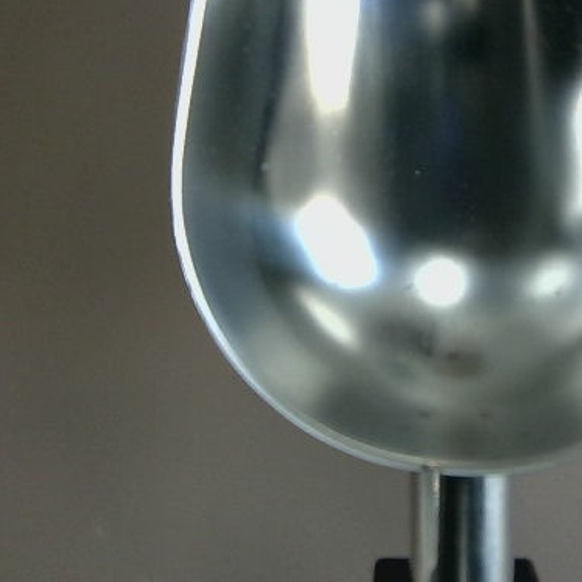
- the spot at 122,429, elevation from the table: 0 millimetres
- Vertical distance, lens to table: 209 millimetres
